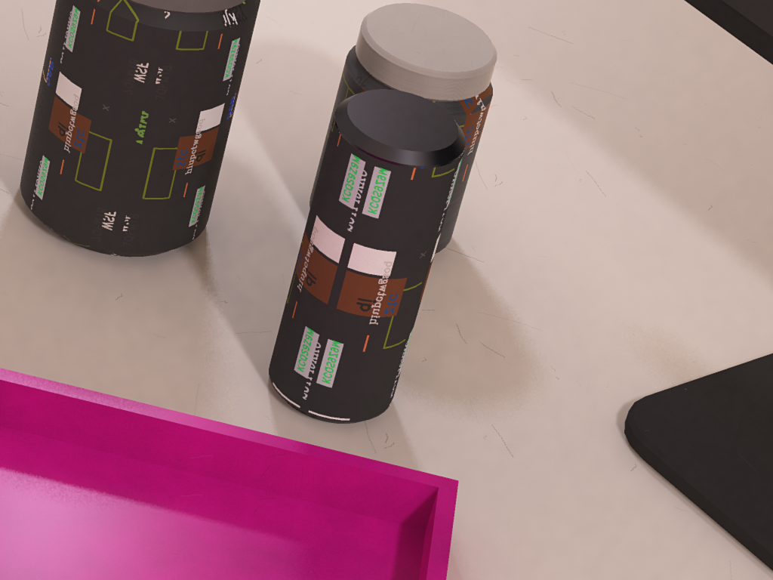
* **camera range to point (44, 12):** 1.5 m
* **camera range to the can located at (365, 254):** 1.2 m
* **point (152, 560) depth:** 1.2 m
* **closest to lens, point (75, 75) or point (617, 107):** point (75, 75)
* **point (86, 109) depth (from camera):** 1.3 m
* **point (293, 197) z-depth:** 1.4 m
